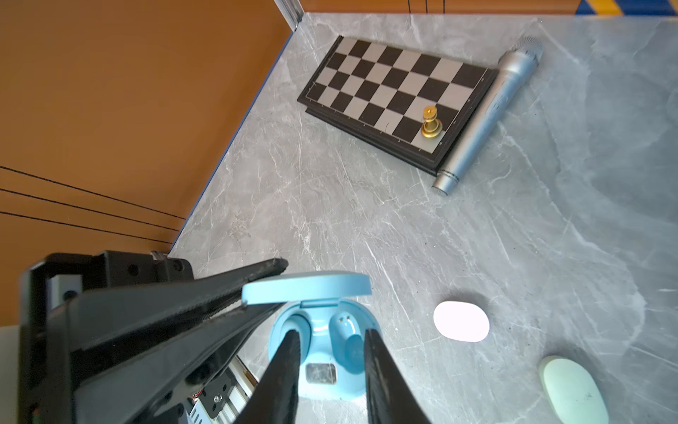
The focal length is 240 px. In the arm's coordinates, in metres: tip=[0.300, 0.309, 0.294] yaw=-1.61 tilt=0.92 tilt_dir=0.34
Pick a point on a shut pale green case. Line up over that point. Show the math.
Shut pale green case: pixel (572, 389)
Where the gripper would land: (351, 333)
Gap right in the image ≈ 0.142 m
Gap up in the image ≈ -0.062 m
Image right, in the arm's axes = (cos(yaw), sin(yaw)) = (cos(-1.61), sin(-1.61)) = (-0.039, -0.999)
Image up, in the arm's axes = (-sin(yaw), cos(yaw)) = (0.999, -0.039)
Move = gap right · image right + gap up · image up = 0.142 · (-0.039, -0.999) + (-0.062) · (0.999, -0.039) = (-0.067, -0.139) m
Goal = tip + move = (0.300, 0.309) + (-0.067, -0.139) = (0.233, 0.170) m
Length of the move = √((-0.067)² + (-0.139)²) = 0.154 m
Lined up to begin with (within 0.02 m)? 0.154 ≥ 0.02, so no
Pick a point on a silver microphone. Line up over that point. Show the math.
Silver microphone: pixel (487, 110)
Where the gripper would land: (351, 333)
Gap right in the image ≈ 0.131 m
Gap up in the image ≈ 0.246 m
Image right, in the arm's axes = (cos(yaw), sin(yaw)) = (cos(-1.61), sin(-1.61)) = (-0.039, -0.999)
Image up, in the arm's axes = (-sin(yaw), cos(yaw)) = (0.999, -0.039)
Move = gap right · image right + gap up · image up = 0.131 · (-0.039, -0.999) + 0.246 · (0.999, -0.039) = (0.241, -0.140) m
Goal = tip + move = (0.300, 0.309) + (0.241, -0.140) = (0.541, 0.169) m
Length of the move = √(0.241² + (-0.140)²) = 0.279 m
Lined up to begin with (within 0.02 m)? 0.279 ≥ 0.02, so no
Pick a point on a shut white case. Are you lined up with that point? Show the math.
Shut white case: pixel (462, 321)
Where the gripper would land: (351, 333)
Gap right in the image ≈ 0.055 m
Gap up in the image ≈ -0.007 m (as if seen from straight overhead; perspective puts the point's pixel above the landing spot)
Image right, in the arm's axes = (cos(yaw), sin(yaw)) = (cos(-1.61), sin(-1.61)) = (-0.039, -0.999)
Image up, in the arm's axes = (-sin(yaw), cos(yaw)) = (0.999, -0.039)
Move = gap right · image right + gap up · image up = 0.055 · (-0.039, -0.999) + (-0.007) · (0.999, -0.039) = (-0.009, -0.055) m
Goal = tip + move = (0.300, 0.309) + (-0.009, -0.055) = (0.291, 0.254) m
Length of the move = √((-0.009)² + (-0.055)²) = 0.056 m
Lined up (within 0.02 m)? 0.056 ≥ 0.02, so no
